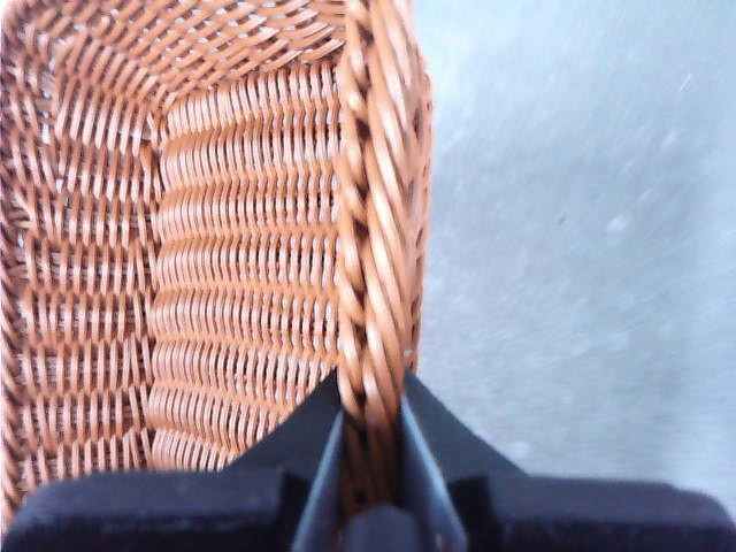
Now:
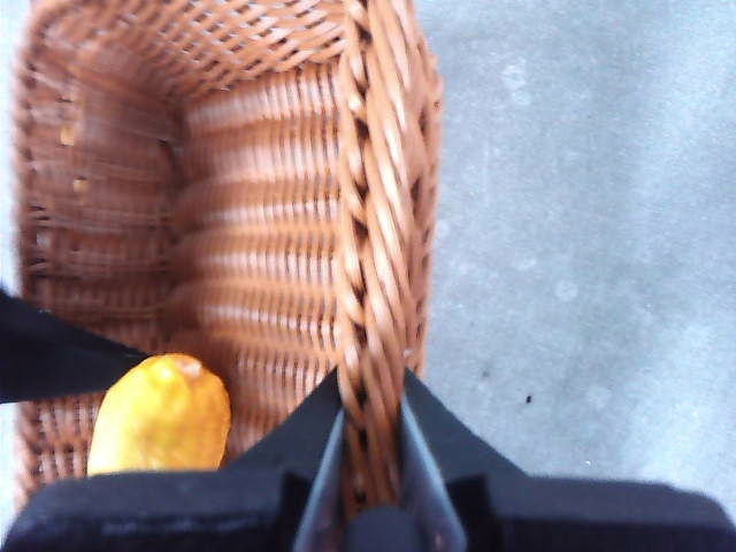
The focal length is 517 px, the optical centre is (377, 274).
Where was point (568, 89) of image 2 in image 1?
[425, 279]
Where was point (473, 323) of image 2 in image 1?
hidden
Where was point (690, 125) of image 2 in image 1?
[504, 301]
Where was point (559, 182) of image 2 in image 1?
[422, 342]
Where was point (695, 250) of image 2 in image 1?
[514, 387]
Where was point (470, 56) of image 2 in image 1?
hidden
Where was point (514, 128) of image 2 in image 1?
hidden
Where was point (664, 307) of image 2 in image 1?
[496, 430]
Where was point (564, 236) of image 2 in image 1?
[426, 380]
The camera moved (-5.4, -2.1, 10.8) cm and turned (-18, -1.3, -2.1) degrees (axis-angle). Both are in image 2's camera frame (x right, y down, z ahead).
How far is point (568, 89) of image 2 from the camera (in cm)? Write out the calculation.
Match in image 1: (425, 279)
Lens distortion: small
Corrected for the turn = (425, 279) rotated by (18, 1.3, 2.1) degrees = (442, 113)
Disparity in x = 442 - 568 = -126 px
Pixels from centre = 442 - 377 = 65 px
Depth = (focal length * move right - pixels from centre * move ahead) / disparity = (517 * (-5.4) - 65 * 10.8) / (-126) = (-2791.8 - 702) / (-126) = -3493.8 / (-126) = 27.7 cm
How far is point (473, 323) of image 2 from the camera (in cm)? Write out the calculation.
Match in image 1: hidden, so can't triangulate
Depth by eye ≈ 28.0 cm
